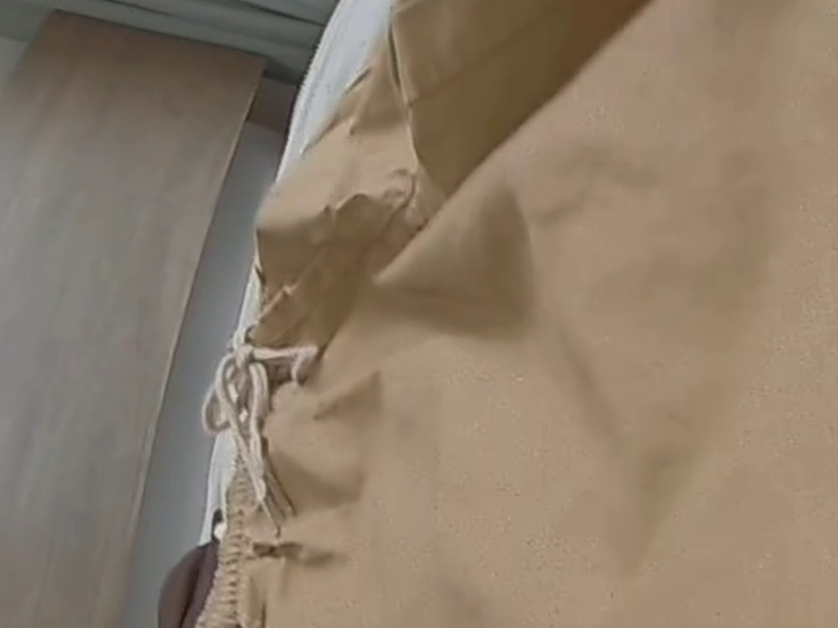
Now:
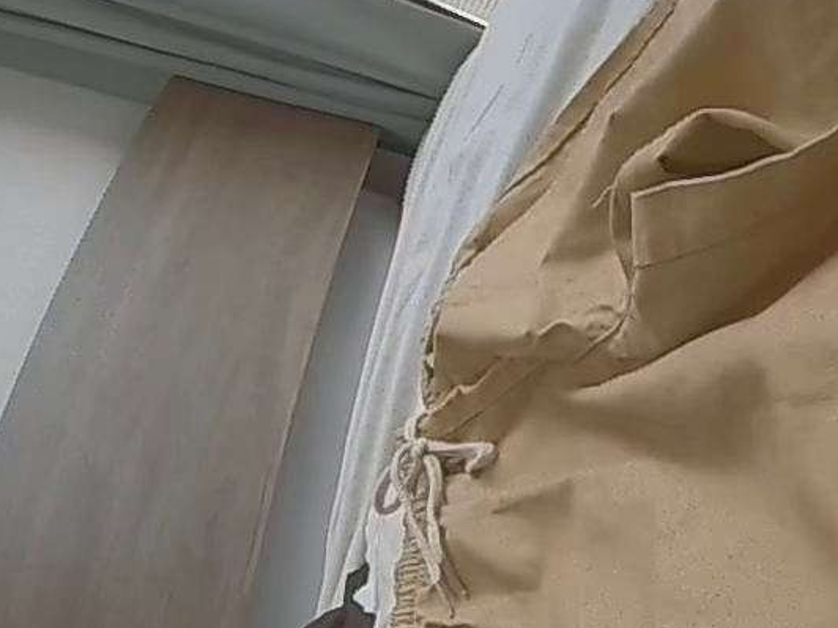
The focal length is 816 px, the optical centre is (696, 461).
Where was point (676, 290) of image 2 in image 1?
[448, 128]
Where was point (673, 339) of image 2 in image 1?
[450, 186]
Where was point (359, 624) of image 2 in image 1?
[213, 558]
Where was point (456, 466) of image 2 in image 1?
[282, 374]
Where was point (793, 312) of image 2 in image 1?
[545, 120]
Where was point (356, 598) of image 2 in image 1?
[214, 533]
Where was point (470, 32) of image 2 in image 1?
out of view
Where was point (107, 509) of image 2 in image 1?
out of view
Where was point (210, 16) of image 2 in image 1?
out of view
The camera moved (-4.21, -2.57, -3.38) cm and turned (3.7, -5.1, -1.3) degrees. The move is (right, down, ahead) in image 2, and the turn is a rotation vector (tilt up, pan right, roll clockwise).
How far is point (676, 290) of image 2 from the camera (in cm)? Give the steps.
Match in image 1: (448, 128)
Lens distortion: too large to triangulate
Depth by eye ~ 25.7 cm
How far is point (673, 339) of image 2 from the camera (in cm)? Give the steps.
Match in image 1: (450, 186)
Lens distortion: too large to triangulate
Depth by eye ~ 27.2 cm
